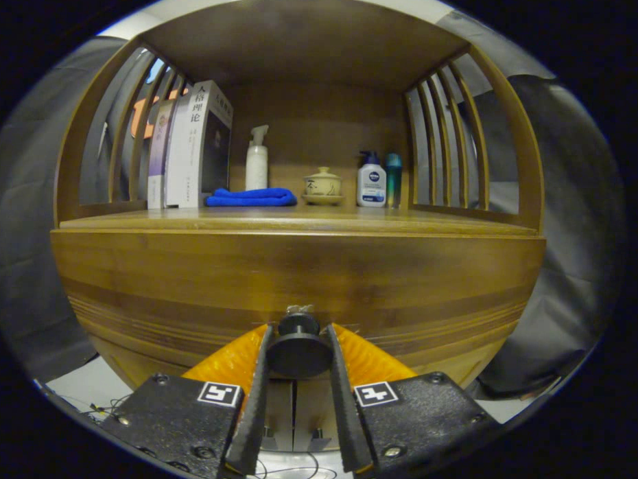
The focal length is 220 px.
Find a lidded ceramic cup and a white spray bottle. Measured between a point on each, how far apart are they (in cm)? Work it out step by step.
Lidded ceramic cup: at (322, 184), depth ≈ 39.8 cm
White spray bottle: at (256, 158), depth ≈ 41.2 cm
Gap in the image plane ≈ 14.7 cm
Depth gap = 41.2 - 39.8 = 1.4 cm
Distance = √(gap in the image plane² + depth gap²) = √(14.7² + 1.4²) = 14.8 cm
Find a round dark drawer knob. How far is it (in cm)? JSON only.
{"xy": [299, 348], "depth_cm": 10.6}
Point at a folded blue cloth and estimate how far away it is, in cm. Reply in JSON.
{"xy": [251, 197], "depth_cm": 33.6}
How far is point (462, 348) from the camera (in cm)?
15.9
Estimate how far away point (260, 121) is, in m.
0.434
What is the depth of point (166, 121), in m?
0.276
